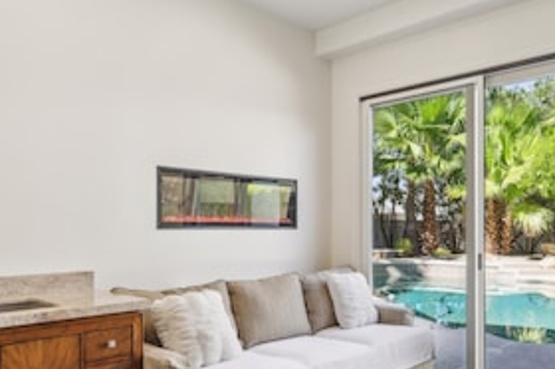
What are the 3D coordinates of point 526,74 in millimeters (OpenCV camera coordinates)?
(1794, -775, 3639)

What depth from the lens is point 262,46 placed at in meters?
4.38

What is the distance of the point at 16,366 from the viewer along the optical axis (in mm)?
2287

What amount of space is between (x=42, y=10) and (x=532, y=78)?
319 centimetres

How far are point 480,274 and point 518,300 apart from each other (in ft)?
1.06

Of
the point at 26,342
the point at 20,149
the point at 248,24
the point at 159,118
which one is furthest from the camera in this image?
the point at 248,24

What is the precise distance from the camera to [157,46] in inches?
144

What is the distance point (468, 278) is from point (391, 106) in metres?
1.67

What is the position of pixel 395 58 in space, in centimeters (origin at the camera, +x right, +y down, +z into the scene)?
(103, -105, 443)

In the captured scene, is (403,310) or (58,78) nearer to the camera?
(58,78)

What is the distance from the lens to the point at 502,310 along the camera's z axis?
12.1 feet

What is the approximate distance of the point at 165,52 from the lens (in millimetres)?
3709

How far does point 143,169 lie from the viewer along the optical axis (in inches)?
138

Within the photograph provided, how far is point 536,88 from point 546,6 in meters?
0.54

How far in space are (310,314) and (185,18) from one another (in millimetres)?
2339

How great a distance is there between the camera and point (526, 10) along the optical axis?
359 centimetres

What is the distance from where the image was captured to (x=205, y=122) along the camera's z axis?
154 inches

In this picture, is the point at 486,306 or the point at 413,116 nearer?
the point at 486,306

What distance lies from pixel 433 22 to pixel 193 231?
7.88ft

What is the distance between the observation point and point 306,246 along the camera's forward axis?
15.0 feet

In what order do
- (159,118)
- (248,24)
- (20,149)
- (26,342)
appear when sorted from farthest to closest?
(248,24)
(159,118)
(20,149)
(26,342)

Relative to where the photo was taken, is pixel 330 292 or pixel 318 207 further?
pixel 318 207

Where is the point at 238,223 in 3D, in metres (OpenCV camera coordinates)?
(-0.28, 0.32, 4.05)
